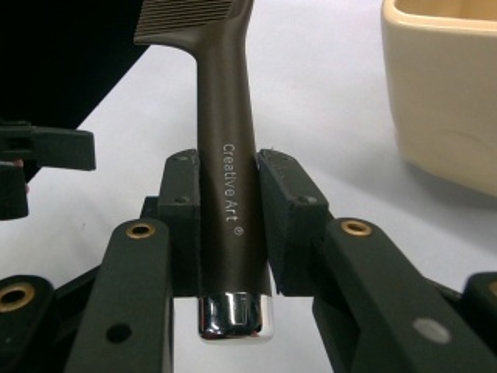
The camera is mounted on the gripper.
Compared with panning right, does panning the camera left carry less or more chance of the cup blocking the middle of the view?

Less

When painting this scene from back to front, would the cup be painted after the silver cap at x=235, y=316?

No

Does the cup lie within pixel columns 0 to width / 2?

No

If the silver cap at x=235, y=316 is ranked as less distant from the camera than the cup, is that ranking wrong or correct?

Correct

